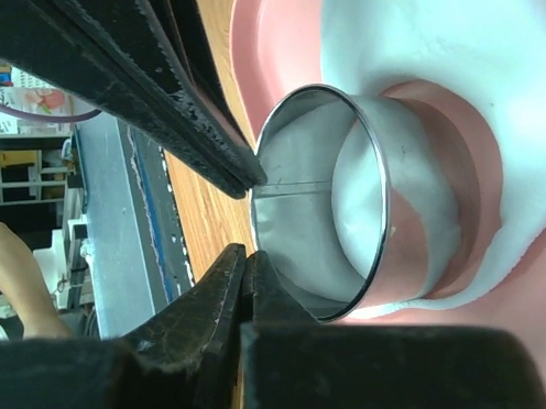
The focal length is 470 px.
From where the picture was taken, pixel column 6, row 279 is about 43 in away.
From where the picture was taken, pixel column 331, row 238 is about 7 in away.
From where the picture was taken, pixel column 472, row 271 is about 5 in away.
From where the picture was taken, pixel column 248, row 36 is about 9 in away.
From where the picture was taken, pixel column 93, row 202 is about 31 in away.
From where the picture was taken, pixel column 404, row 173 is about 5 in away.
